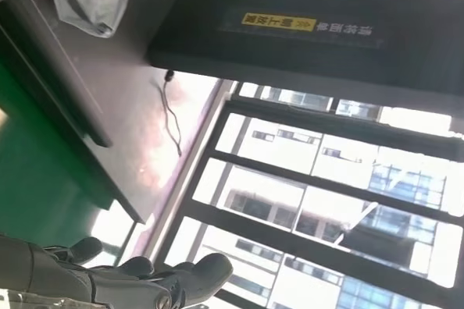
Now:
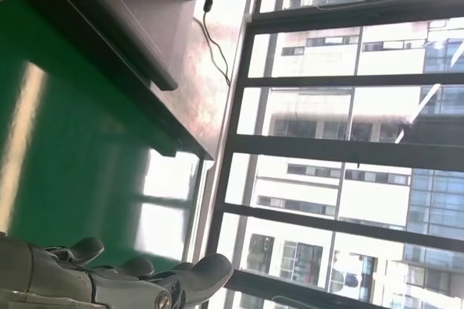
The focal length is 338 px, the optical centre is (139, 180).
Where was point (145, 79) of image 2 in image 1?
[81, 131]
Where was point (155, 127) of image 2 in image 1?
[89, 178]
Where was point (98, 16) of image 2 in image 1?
[34, 57]
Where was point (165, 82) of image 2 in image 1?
[99, 138]
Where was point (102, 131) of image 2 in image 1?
[23, 169]
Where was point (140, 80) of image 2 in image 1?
[75, 131]
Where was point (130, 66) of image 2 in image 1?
[65, 113]
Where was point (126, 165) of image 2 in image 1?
[45, 209]
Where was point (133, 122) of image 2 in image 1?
[65, 168]
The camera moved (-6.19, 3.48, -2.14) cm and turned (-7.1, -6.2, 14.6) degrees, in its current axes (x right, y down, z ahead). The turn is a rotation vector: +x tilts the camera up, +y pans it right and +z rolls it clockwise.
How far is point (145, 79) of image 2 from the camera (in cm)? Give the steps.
Same point in image 1: (81, 131)
Lens distortion: small
With the camera's turn undone = (81, 131) rotated by (7.1, 6.2, -14.6) degrees = (101, 101)
Parallax in x = 101 - 145 = -44 px
Pixels from centre = 101 - 139 = -38 px
Depth = (focal length * move right - pixels from centre * move ahead) / parallax = (338 * (-6.19) - (-38) * (-2.14)) / (-44) = (-2092.22 - 81.32) / (-44) = -2173.54 / (-44) = 49.4 cm
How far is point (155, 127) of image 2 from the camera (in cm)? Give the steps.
Same point in image 1: (89, 178)
Lens distortion: small
With the camera's turn undone = (89, 178) rotated by (7.1, 6.2, -14.6) degrees = (121, 145)
Parallax in x = 121 - 155 = -34 px
Pixels from centre = 121 - 139 = -18 px
Depth = (focal length * move right - pixels from centre * move ahead) / parallax = (338 * (-6.19) - (-18) * (-2.14)) / (-34) = (-2092.22 - 38.52) / (-34) = -2130.74 / (-34) = 62.7 cm
